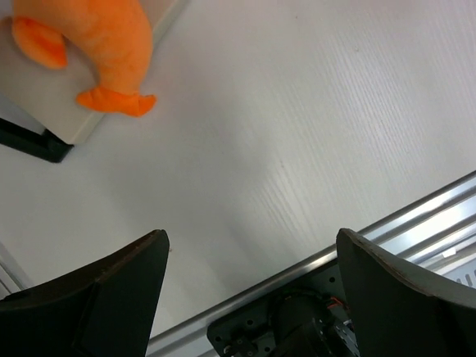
Q: gripper pushed 2 inches where it points... still short of the orange fish?
A: yes
Q: What's the sideways correction so the jaws line up with the orange fish? Roughly is fine.
A: left: 4 inches
